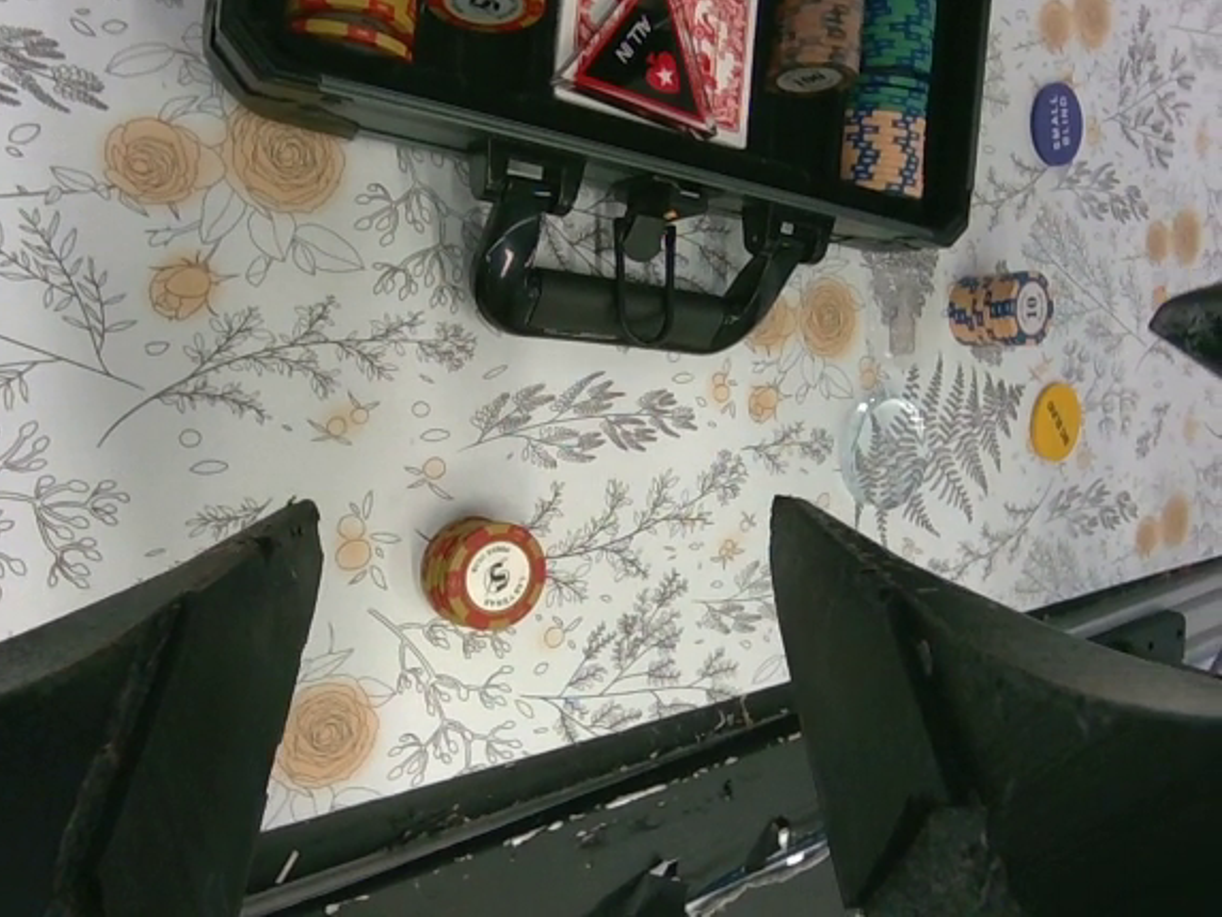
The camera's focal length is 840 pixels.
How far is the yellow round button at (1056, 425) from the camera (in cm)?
51.3
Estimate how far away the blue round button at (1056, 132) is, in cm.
47.7
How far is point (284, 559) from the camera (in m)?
0.128
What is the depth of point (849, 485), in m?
0.423
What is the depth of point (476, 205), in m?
0.312
